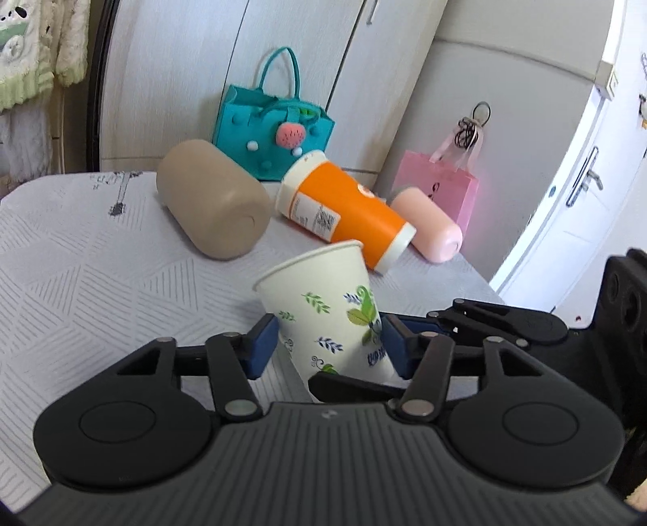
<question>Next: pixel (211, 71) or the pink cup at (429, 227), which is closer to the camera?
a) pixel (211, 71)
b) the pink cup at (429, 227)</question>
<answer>b) the pink cup at (429, 227)</answer>
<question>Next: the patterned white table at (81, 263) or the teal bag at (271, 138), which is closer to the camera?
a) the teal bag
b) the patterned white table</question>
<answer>b) the patterned white table</answer>
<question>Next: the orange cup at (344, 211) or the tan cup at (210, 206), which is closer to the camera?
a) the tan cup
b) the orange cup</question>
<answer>a) the tan cup</answer>
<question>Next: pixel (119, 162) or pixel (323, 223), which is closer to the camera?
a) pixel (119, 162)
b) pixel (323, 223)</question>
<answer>b) pixel (323, 223)</answer>
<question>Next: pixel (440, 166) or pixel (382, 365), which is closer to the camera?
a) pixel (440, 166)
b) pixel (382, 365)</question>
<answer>b) pixel (382, 365)</answer>
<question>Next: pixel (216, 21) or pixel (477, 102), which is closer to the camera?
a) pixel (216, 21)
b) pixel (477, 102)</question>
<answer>a) pixel (216, 21)</answer>
